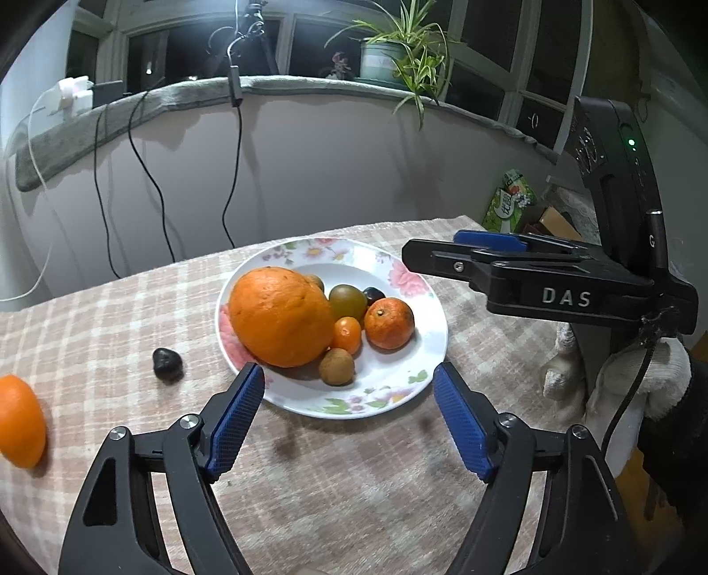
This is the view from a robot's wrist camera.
Would a block dropped immediately to the image-right of the kiwi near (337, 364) crowd the space between the kiwi and the small dark round fruit near (168, 370)?

no

If you numbered the small dark round fruit near (168, 370) and the kiwi from right to left, which would get number 1: the small dark round fruit near (168, 370) or the kiwi?

the kiwi

